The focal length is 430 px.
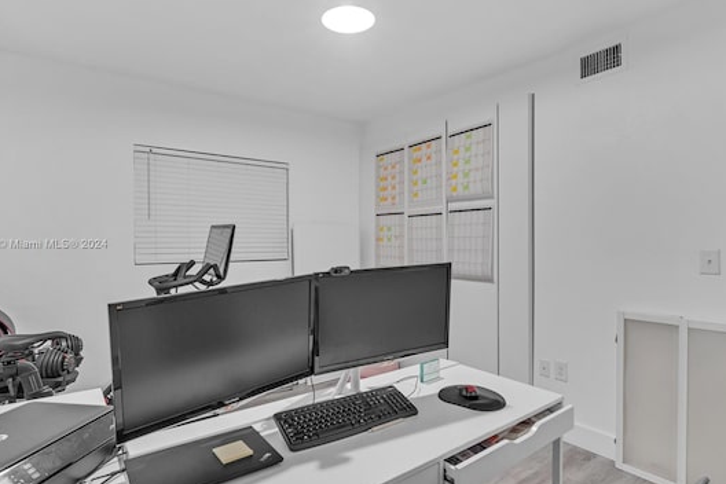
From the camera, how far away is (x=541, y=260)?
3.09m

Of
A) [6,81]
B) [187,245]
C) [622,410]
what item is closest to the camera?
[622,410]

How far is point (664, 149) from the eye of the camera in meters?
2.45

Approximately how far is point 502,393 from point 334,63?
2603 mm

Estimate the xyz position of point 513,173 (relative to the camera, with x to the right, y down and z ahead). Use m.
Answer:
(1.15, -0.52, 3.26)

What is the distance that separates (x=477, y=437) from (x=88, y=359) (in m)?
3.13

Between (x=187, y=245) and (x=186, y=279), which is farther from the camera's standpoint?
(x=187, y=245)

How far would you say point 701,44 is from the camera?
7.63 feet

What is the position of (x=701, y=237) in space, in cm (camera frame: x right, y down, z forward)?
(185, -2, 231)

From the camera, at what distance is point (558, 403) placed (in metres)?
1.65

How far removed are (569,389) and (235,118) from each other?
11.7 feet

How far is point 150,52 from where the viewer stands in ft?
10.0

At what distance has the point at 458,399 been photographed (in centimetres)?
162

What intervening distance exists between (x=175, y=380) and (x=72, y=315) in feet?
8.74

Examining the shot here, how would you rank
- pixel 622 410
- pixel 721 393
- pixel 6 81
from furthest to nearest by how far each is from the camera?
pixel 6 81, pixel 622 410, pixel 721 393

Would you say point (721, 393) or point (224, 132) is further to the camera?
point (224, 132)

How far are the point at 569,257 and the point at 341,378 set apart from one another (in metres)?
1.98

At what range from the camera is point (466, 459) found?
4.22ft

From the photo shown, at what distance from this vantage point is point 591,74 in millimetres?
2795

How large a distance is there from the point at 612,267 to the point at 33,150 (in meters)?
4.07

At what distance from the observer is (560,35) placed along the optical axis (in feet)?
9.02

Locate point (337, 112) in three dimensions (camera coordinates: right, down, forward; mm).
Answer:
(-260, -1343, 4453)

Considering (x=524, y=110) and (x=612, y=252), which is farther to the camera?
(x=524, y=110)
